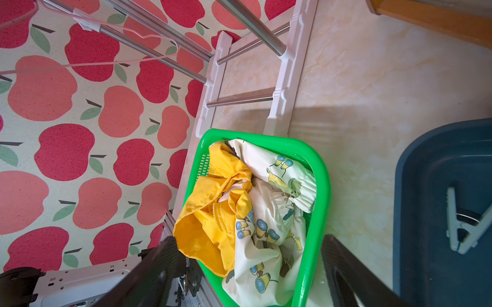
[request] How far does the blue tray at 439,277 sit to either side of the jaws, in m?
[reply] 0.202 m to the right
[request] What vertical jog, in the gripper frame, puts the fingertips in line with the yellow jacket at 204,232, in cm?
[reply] 25.9 cm down
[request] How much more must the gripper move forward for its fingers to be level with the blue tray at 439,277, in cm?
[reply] about 4.5 cm
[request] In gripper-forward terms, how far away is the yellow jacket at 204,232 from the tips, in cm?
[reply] about 21.5 cm
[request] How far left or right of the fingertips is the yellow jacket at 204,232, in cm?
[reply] 10.4 cm to the left
